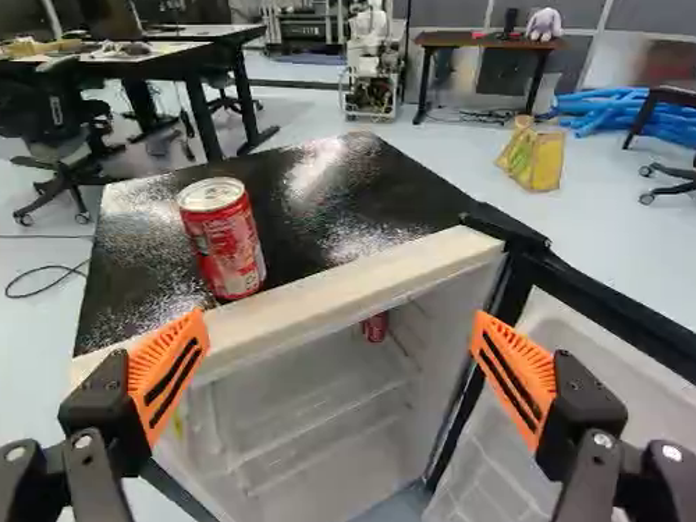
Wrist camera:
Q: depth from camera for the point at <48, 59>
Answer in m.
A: 1.50m
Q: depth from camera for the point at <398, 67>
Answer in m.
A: 2.88m
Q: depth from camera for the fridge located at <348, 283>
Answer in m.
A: 0.33m
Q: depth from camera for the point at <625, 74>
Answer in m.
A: 2.80m
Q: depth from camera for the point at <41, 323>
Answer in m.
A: 1.27m
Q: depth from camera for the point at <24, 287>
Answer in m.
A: 1.43m
